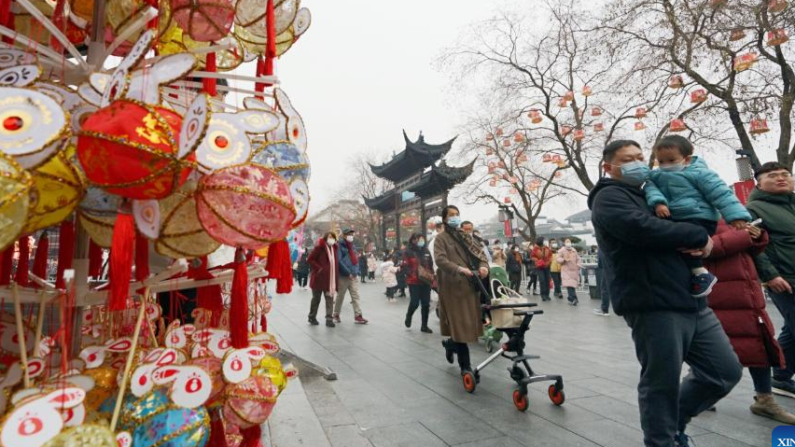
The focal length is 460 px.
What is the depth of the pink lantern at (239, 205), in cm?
127.3
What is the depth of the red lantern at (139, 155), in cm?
106.0
